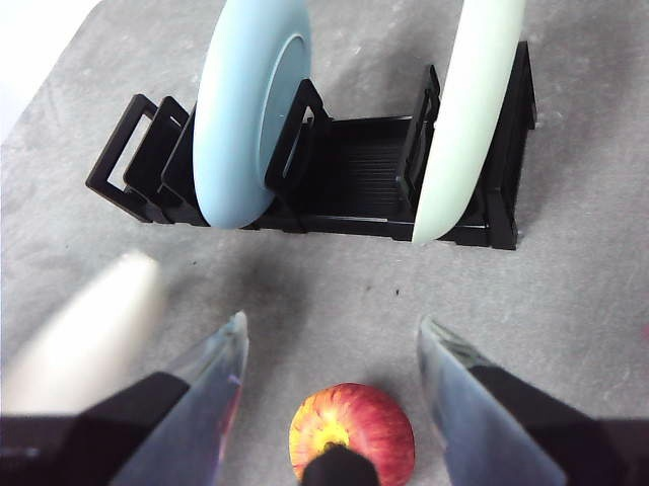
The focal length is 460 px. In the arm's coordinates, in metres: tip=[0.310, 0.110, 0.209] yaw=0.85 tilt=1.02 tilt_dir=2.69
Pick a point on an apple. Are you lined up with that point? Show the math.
Apple: at (355, 415)
Spot straight below the gripper: (453, 448)
Gap right in the image ≈ -0.041 m
Gap up in the image ≈ 0.009 m
Image right, in the arm's axes = (cos(yaw), sin(yaw)) = (cos(0.85), sin(0.85)) = (0.660, 0.751)
Image up, in the arm's axes = (-sin(yaw), cos(yaw)) = (-0.751, 0.660)
Move = gap right × image right + gap up × image up = -0.041 × (0.660, 0.751) + 0.009 × (-0.751, 0.660) = (-0.034, -0.025) m
Target = tip + move = (0.310, 0.110) + (-0.034, -0.025) = (0.276, 0.085) m
Length of the move = √((-0.034)² + (-0.025)²) = 0.042 m
Lined up (within 0.02 m)? 0.042 ≥ 0.02, so no
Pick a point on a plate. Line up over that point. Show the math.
Plate: at (258, 61)
Spot straight below the gripper: (453, 448)
Gap right in the image ≈ -0.061 m
Gap up in the image ≈ 0.197 m
Image right, in the arm's axes = (cos(yaw), sin(yaw)) = (cos(0.85), sin(0.85)) = (0.660, 0.751)
Image up, in the arm's axes = (-sin(yaw), cos(yaw)) = (-0.751, 0.660)
Move = gap right × image right + gap up × image up = -0.061 × (0.660, 0.751) + 0.197 × (-0.751, 0.660) = (-0.188, 0.084) m
Target = tip + move = (0.310, 0.110) + (-0.188, 0.084) = (0.122, 0.194) m
Length of the move = √((-0.188)² + 0.084²) = 0.206 m
Lined up to begin with (within 0.02 m)? 0.206 ≥ 0.02, so no
